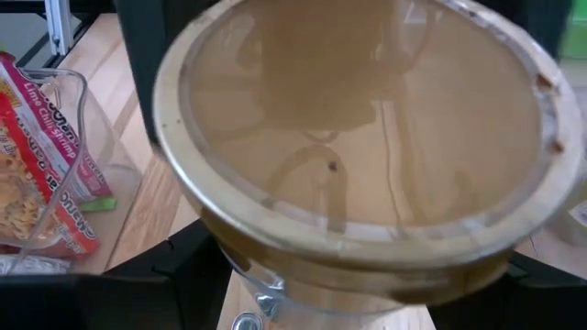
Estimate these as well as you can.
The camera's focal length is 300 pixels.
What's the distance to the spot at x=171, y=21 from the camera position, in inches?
2.9 in
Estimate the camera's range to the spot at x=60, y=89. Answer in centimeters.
23.1 cm
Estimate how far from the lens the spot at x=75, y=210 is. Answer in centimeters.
23.2 cm
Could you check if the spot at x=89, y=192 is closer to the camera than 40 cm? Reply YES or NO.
YES
